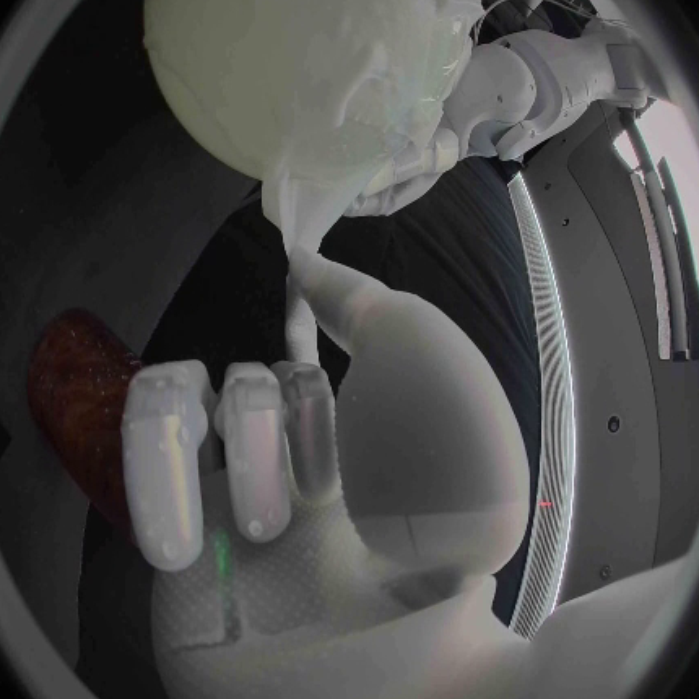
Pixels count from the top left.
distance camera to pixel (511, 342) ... 1.050 m.
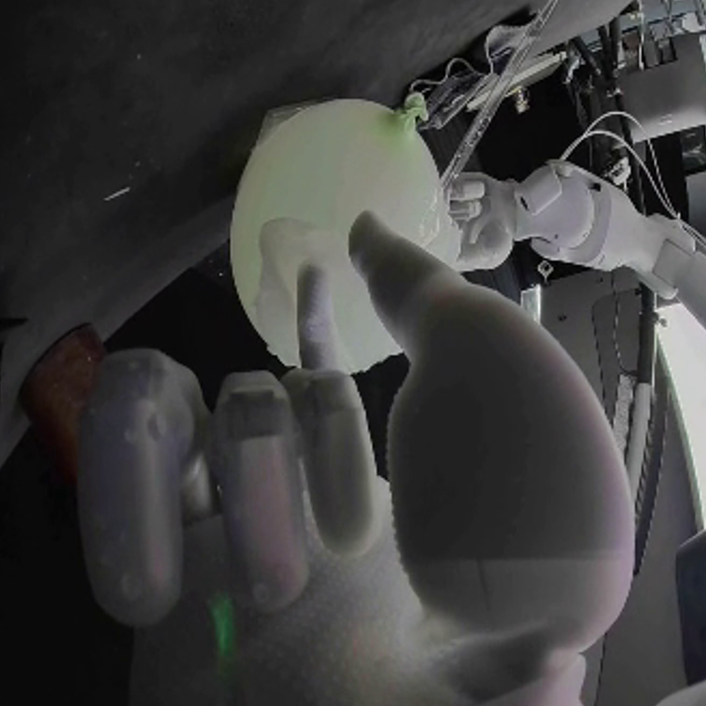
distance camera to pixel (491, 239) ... 0.312 m.
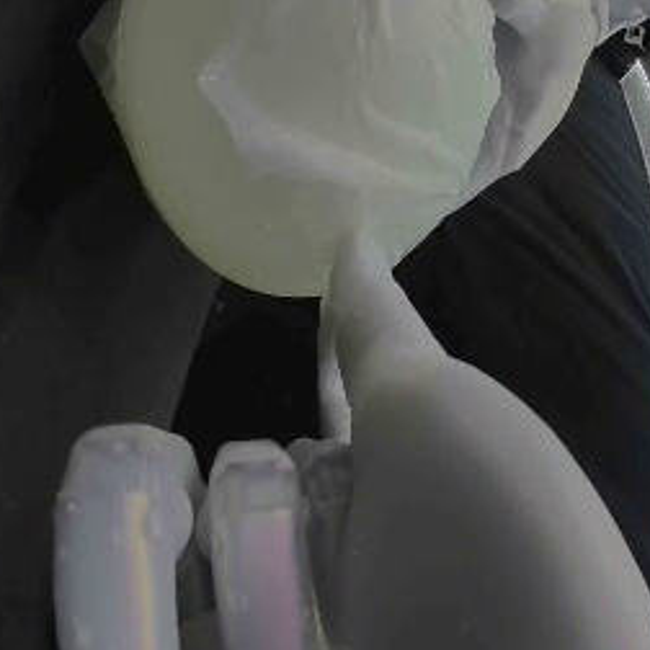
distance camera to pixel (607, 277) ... 0.978 m.
